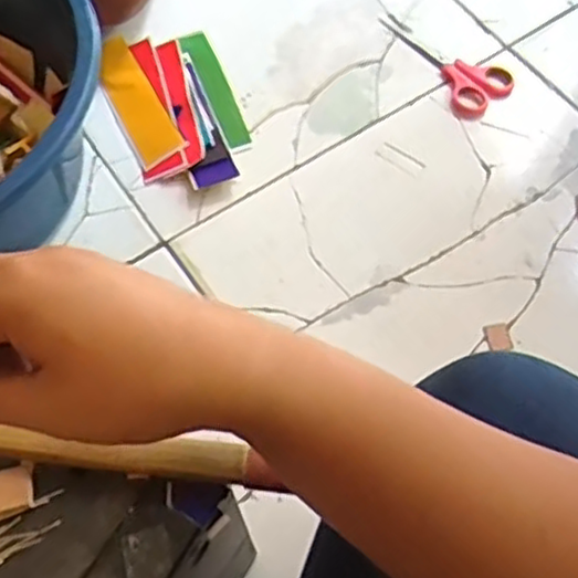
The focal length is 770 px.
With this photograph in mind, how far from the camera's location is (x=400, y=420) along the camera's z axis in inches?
10.69

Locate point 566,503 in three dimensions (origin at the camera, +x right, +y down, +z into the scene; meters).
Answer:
(0.105, 0.081, 0.290)

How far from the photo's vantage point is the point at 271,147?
720 millimetres

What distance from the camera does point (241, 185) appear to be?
69.9 cm

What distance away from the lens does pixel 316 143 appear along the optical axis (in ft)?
2.365

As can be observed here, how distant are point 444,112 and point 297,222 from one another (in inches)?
7.57

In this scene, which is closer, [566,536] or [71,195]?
[566,536]

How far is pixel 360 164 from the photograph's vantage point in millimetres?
714

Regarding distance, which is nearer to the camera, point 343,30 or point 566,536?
point 566,536

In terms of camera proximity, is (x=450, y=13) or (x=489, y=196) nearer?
(x=489, y=196)

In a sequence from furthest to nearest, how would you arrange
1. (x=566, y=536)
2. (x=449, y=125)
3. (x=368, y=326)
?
1. (x=449, y=125)
2. (x=368, y=326)
3. (x=566, y=536)

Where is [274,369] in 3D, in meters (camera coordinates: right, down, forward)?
(-0.005, 0.026, 0.250)

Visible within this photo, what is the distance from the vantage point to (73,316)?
246mm

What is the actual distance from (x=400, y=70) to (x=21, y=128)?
36.7cm

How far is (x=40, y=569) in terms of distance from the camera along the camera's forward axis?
357mm

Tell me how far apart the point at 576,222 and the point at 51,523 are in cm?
51.8

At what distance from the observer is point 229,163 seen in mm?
711

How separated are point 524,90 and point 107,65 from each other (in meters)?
0.415

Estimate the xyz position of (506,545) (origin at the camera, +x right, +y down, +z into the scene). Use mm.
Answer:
(79, 92, 277)

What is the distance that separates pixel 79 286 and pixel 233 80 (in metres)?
0.554

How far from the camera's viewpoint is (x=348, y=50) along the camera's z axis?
777mm

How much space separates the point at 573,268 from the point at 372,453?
0.463 meters

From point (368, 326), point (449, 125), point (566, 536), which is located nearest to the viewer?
point (566, 536)
